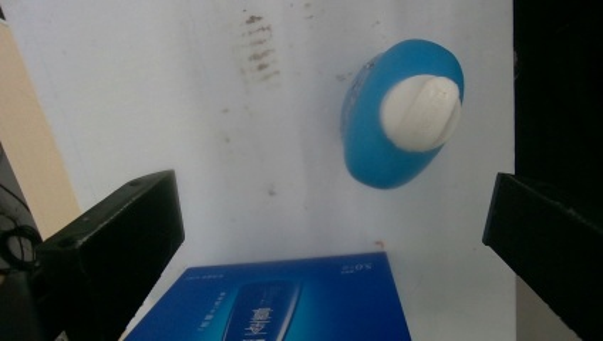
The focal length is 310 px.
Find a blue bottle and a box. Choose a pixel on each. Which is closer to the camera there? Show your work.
Blue bottle: at (400, 114), depth ≈ 12.8 cm
Box: at (324, 299), depth ≈ 28.8 cm
Comparison: 12.8 < 28.8
Answer: blue bottle
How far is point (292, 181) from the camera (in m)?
0.343
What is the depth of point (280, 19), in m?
0.300
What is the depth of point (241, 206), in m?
0.358
